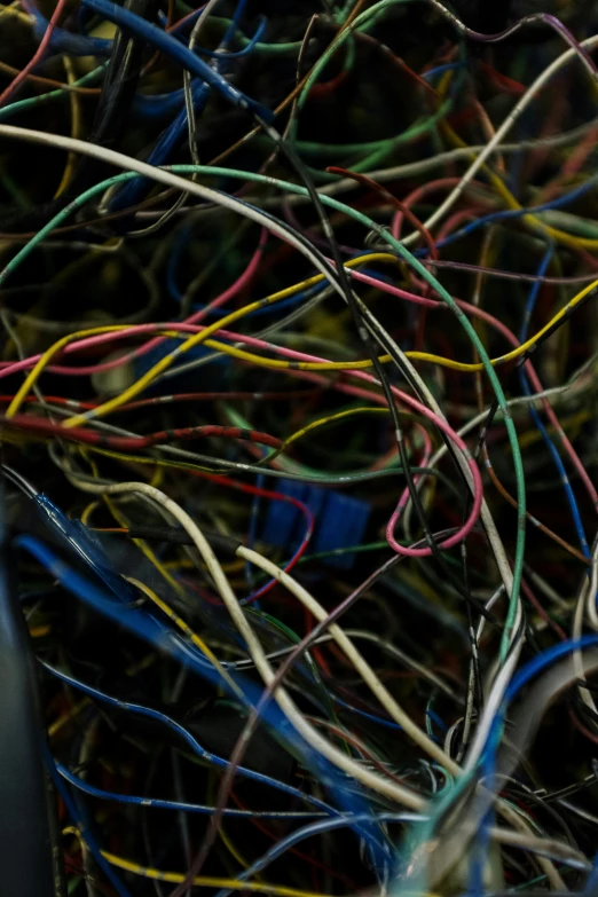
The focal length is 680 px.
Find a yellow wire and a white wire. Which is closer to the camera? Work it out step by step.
Yellow wire: pixel (258, 359), depth ≈ 26.4 cm
White wire: pixel (256, 645), depth ≈ 21.9 cm
Comparison: 21.9 < 26.4
Closer to the camera: white wire
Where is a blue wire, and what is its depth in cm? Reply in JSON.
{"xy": [189, 659], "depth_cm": 23.9}
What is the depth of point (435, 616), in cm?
31.1
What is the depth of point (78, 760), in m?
0.28
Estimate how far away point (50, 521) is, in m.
0.24
